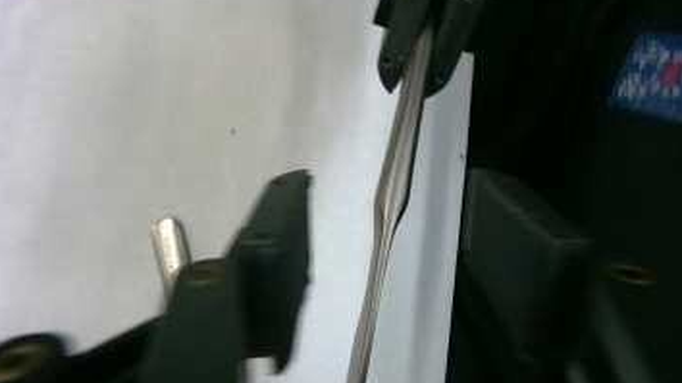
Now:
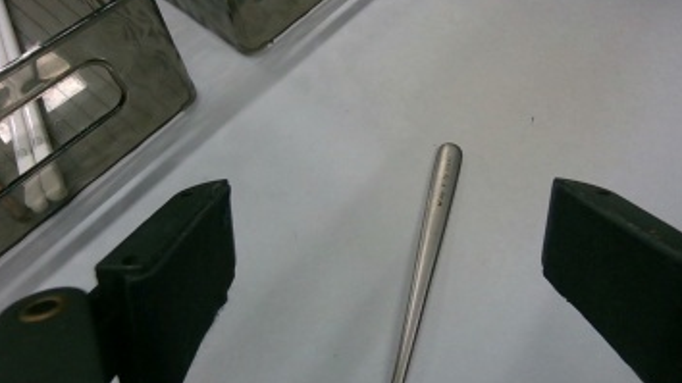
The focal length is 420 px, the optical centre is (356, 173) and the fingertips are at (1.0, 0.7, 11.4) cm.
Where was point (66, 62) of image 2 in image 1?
out of view
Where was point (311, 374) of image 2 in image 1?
out of view
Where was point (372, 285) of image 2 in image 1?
out of view
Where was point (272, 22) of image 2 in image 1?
out of view
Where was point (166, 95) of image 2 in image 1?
out of view
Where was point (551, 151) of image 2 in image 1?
[269, 159]
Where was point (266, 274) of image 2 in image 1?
out of view
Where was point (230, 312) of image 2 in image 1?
out of view
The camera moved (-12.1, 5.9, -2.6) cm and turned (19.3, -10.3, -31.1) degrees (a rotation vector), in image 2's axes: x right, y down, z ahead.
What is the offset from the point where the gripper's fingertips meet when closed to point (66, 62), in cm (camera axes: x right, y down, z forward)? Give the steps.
In image 1: out of view, so can't triangulate
Estimated depth ≈ 15.8 cm
Right of the camera ≈ -11.0 cm
Down from the camera ≈ -4.3 cm
From the fingertips = (right, down, depth) − fingertips = (-11.0, -4.3, 15.8) − (1.0, 0.7, 11.4) = (-12.0, -5.0, 4.4) cm
Between the fingers? no
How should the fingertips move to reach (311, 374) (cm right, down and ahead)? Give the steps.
In image 1: out of view, so can't triangulate
Estimated depth ≈ 17.2 cm
Right of the camera = (x − centre x) × depth ÷ focal length = (311 − 356) × 17.2 ÷ 420 = -1.8 cm
Down from the camera = (y − centre y) × depth ÷ focal length = (374 − 173) × 17.2 ÷ 420 = 8.2 cm
From the fingertips = (right, down, depth) − fingertips = (-1.8, 8.2, 17.2) − (1.0, 0.7, 11.4) = (-2.8, 7.5, 5.8) cm
Between the fingers? no
